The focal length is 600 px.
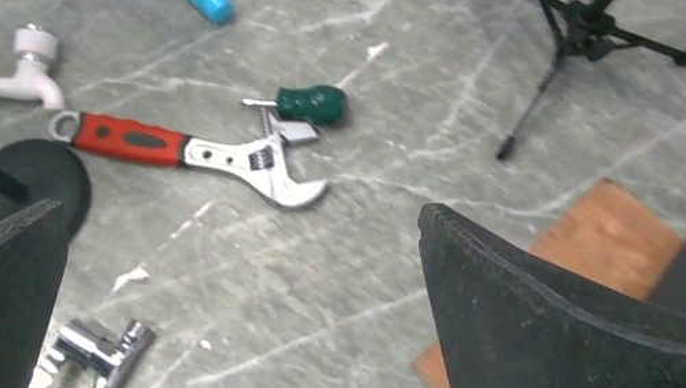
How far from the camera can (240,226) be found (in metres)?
0.502

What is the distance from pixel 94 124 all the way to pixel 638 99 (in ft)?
1.557

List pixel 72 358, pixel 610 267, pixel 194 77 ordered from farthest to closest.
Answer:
pixel 194 77 → pixel 610 267 → pixel 72 358

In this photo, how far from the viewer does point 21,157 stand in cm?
49.3

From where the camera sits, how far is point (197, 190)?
509 millimetres

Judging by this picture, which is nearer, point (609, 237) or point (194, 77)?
point (609, 237)

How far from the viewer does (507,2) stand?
1.869 feet

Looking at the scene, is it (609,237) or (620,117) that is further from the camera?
(620,117)

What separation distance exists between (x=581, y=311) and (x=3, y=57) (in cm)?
60.2

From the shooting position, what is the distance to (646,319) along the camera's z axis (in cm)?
8.3

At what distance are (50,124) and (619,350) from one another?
21.35 inches

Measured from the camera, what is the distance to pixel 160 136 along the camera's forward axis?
50.3cm

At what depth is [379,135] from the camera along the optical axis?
0.528 meters

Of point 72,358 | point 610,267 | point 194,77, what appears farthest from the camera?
point 194,77

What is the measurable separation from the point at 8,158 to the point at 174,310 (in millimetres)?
201

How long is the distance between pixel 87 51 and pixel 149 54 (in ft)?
0.205

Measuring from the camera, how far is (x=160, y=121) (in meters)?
0.526

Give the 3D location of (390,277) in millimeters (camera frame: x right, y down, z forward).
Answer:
(35, 65, 495)

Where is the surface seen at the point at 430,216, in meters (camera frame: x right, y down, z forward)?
(0.020, 0.005, 0.143)

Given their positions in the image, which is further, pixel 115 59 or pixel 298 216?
pixel 115 59

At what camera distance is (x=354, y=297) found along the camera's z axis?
1.606ft

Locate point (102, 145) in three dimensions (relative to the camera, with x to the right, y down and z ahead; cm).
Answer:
(-21.1, -4.2, 49.9)

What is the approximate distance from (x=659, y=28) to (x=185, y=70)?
17.04 inches
